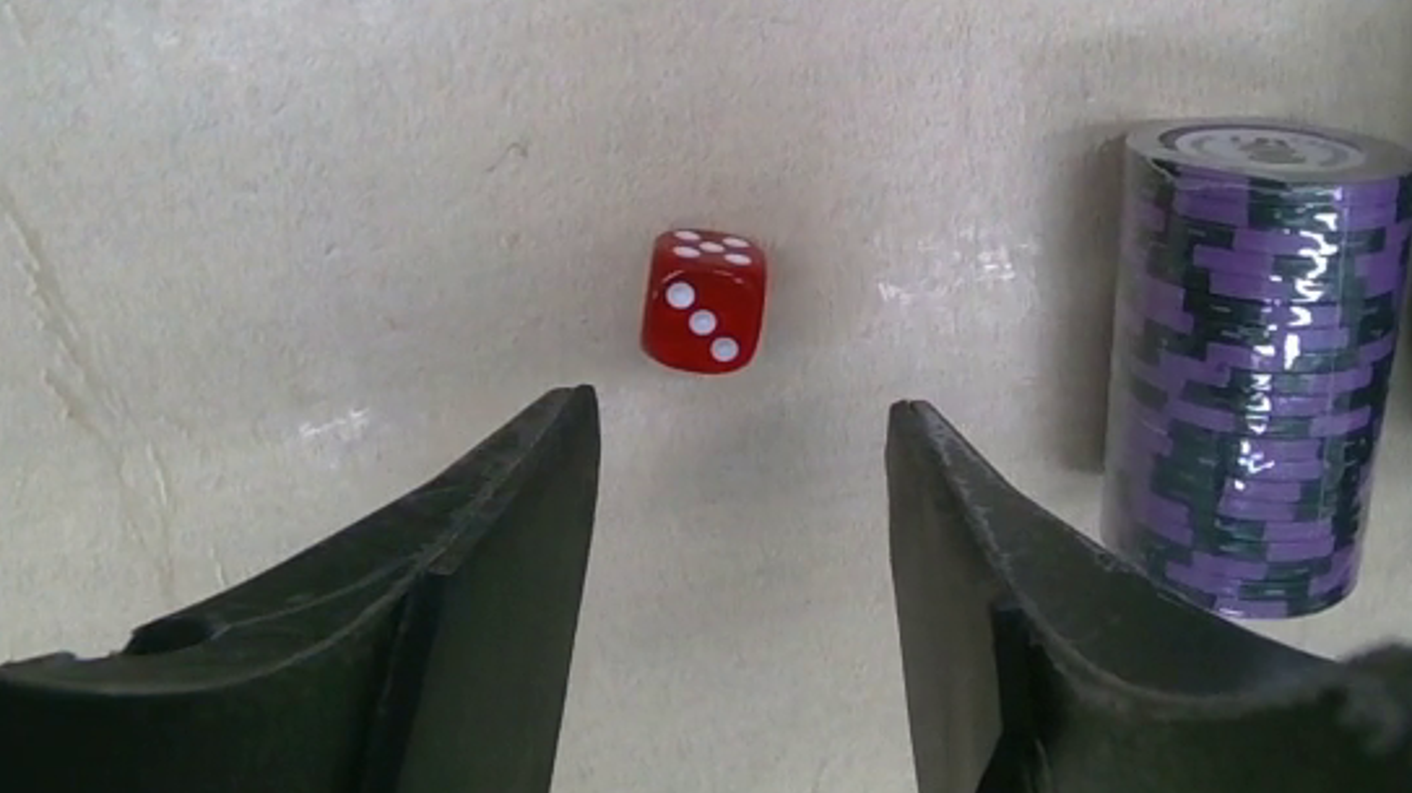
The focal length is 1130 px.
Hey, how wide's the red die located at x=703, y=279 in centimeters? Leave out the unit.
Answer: 1.7
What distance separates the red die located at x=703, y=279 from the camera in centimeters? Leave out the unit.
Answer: 16.5
